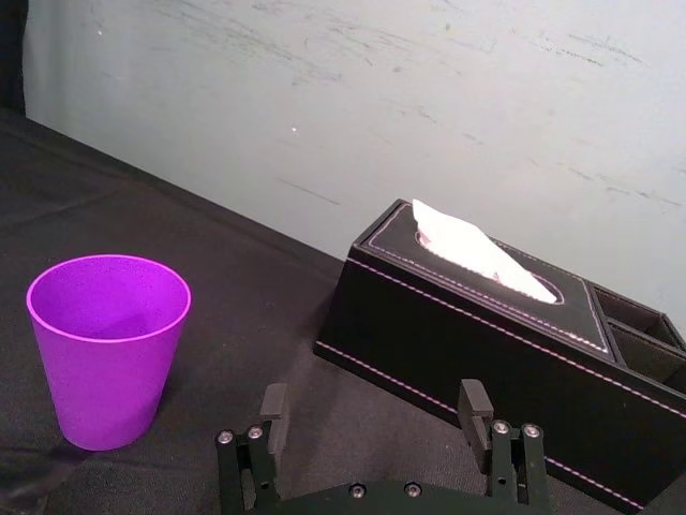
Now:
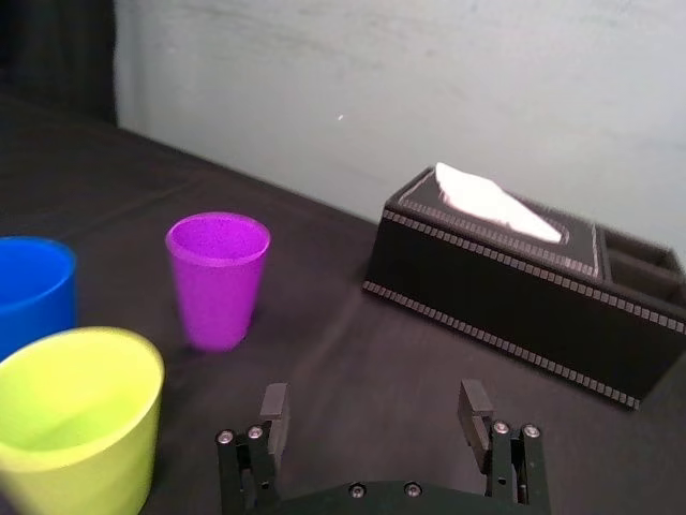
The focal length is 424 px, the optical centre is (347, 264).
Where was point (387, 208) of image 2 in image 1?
[354, 251]
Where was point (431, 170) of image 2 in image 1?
[401, 203]
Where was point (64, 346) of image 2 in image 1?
out of view
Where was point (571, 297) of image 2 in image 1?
[575, 380]
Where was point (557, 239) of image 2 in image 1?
[551, 302]
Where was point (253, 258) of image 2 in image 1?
[165, 328]
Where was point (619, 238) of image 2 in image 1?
[610, 298]
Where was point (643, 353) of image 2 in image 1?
[654, 451]
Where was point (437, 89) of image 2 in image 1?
[402, 110]
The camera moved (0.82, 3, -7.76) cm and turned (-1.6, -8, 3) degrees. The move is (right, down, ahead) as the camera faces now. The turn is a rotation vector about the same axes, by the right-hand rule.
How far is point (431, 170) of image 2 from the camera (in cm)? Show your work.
In image 1: (401, 203)
Lens distortion: small
Corrected for the turn = (401, 203) rotated by (1.6, 8, -3) degrees = (459, 185)
Parallax in x = 459 - 431 = 28 px
Pixels from centre = 459 - 347 = 112 px
Depth = (focal length * move right - pixels from centre * move ahead) / parallax = (424 * 0.82 - 112 * (-7.76)) / 28 = (347.68 - (-869.12)) / 28 = 1216.8 / 28 = 43.5 cm
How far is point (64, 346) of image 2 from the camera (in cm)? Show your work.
In image 1: out of view, so can't triangulate
Depth: about 17.9 cm
